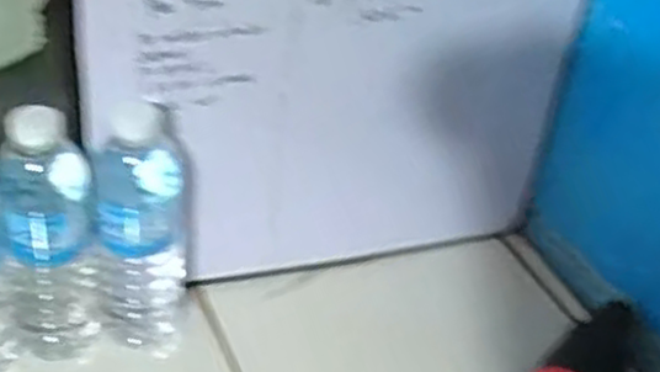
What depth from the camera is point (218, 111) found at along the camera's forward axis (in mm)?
668

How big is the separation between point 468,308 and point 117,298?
295mm

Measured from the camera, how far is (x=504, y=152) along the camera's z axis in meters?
0.809

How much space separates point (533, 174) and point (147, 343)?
36.2cm

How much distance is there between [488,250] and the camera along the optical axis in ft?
2.815

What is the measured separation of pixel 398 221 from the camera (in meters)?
0.817

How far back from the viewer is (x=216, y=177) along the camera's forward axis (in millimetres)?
700

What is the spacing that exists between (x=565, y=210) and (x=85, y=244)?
0.401m

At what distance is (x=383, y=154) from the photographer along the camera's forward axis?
0.763 meters

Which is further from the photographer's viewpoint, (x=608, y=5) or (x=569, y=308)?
(x=569, y=308)

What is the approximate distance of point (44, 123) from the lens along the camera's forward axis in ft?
1.957

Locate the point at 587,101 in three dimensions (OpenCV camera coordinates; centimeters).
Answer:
(20.6, -6.7, 74.5)

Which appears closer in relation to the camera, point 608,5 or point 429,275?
point 608,5

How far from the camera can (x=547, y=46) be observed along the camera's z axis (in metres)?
0.753

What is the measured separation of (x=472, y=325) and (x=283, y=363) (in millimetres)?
164

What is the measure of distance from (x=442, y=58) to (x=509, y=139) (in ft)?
0.395

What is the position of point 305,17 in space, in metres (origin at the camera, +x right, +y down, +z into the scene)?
(-0.017, -0.117, 0.646)

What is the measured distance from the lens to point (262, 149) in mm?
703

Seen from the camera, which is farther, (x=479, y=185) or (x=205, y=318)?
(x=479, y=185)

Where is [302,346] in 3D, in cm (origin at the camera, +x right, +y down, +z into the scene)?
(-2.2, 12.8, 73.9)

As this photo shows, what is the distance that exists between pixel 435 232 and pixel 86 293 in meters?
0.318
